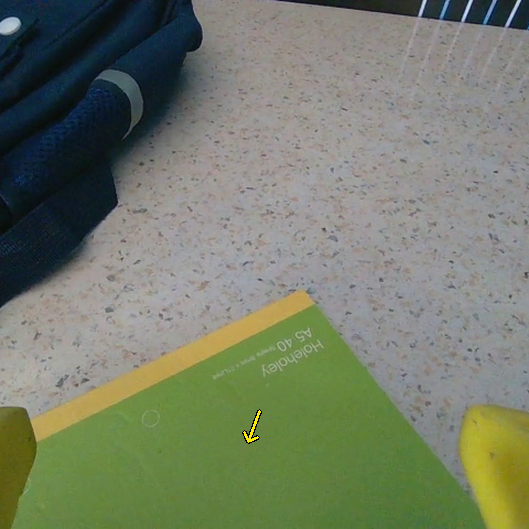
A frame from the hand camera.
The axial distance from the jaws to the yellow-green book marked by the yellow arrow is 1.7 inches.
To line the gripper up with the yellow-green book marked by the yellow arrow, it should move 0.1 inches to the right and 2.1 inches down.
